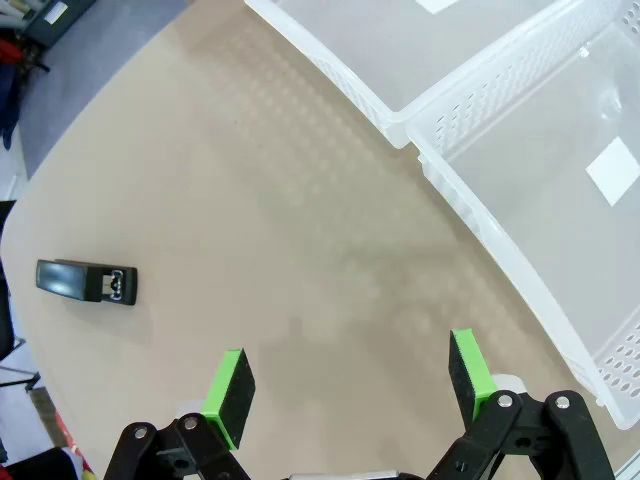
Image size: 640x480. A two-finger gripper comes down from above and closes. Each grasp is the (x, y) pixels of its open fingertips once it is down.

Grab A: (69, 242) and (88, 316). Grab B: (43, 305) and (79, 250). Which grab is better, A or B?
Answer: A

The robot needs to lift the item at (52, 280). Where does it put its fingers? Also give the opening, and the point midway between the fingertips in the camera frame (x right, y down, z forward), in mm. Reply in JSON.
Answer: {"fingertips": [[77, 306], [80, 251]], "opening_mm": 50, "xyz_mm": [-217, 29, 273]}

